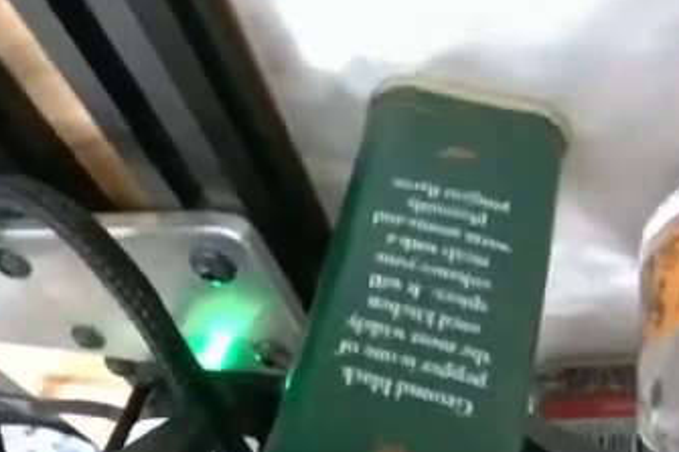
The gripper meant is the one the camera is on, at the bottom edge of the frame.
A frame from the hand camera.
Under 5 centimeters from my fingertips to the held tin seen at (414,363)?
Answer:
Yep
